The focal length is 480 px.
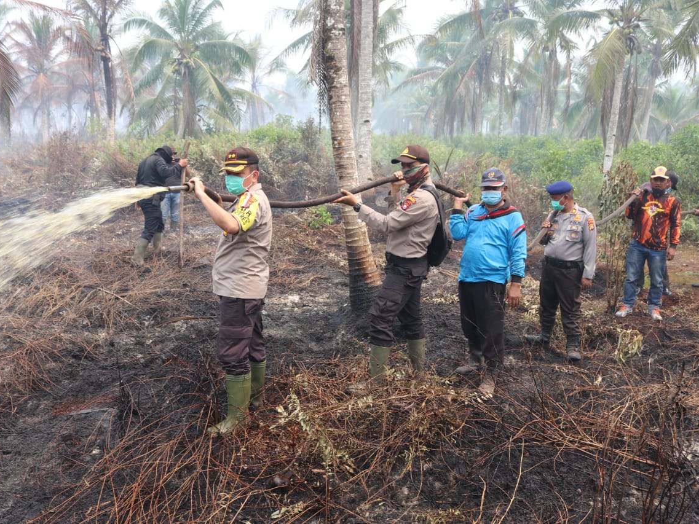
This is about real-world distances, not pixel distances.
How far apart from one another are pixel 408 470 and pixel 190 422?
1570 mm

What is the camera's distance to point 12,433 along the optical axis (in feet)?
11.8

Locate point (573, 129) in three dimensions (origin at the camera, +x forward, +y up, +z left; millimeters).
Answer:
(33499, 9174, -15476)

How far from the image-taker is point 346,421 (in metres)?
3.26

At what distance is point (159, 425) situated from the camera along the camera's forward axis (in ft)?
11.5

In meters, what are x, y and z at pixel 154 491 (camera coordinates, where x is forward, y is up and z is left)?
(2.76, -1.33, 1.14)

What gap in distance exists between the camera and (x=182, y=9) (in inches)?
908

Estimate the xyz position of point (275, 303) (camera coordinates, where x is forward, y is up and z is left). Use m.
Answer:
(6.40, -0.55, 1.00)

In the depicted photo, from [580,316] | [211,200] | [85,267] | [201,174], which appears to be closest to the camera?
[211,200]

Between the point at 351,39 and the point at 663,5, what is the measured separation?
11.5 meters

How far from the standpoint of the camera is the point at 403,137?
25753 millimetres

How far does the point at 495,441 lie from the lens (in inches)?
129

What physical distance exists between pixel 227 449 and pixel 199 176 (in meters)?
10.2

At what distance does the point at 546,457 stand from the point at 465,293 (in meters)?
1.51

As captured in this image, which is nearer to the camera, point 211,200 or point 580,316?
point 211,200

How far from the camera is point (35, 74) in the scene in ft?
114

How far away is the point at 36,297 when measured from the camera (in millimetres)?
5986

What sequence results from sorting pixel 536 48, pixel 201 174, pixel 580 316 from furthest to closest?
pixel 536 48, pixel 201 174, pixel 580 316

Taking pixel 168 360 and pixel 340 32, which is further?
pixel 340 32

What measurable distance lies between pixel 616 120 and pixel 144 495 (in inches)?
704

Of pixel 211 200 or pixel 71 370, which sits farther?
pixel 71 370

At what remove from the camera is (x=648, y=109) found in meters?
28.7

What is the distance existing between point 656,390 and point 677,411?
0.25 metres
